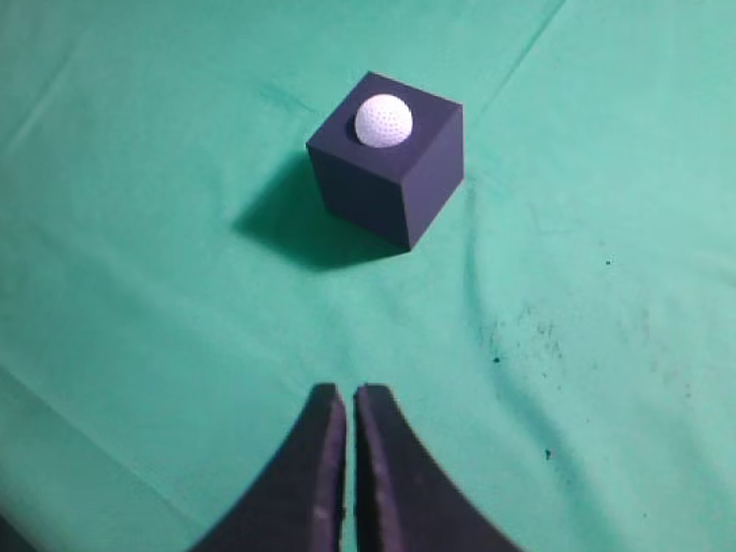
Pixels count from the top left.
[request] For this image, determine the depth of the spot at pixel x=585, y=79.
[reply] 57.2 cm
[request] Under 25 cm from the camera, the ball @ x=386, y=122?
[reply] no
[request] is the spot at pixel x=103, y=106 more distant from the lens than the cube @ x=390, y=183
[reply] yes
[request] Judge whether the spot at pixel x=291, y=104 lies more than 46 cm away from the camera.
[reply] yes
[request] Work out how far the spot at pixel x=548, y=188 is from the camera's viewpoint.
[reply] 51.6 cm
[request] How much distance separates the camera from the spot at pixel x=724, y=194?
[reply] 49.3 cm
